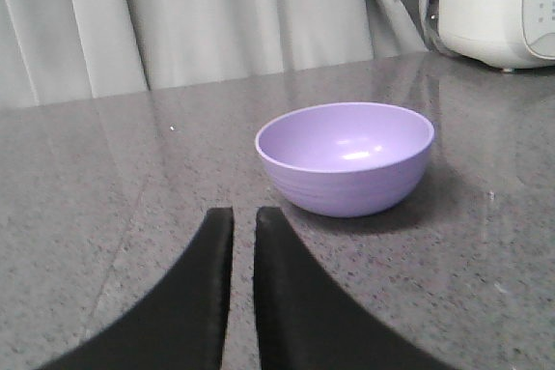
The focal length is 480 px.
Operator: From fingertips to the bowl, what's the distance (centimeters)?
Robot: 30.6
